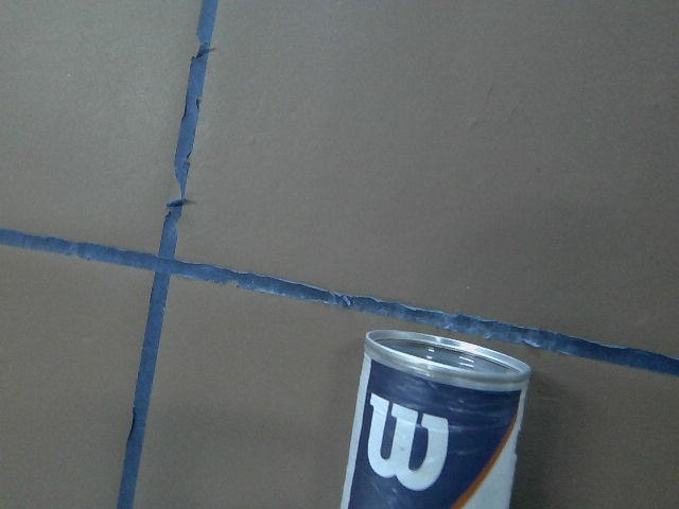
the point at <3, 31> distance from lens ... 31.7 centimeters
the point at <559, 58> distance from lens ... 26.0 centimeters
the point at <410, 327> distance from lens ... 26.9 centimeters
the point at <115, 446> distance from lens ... 29.7 centimeters
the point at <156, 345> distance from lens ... 29.4 centimeters
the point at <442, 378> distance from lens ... 19.4 centimeters
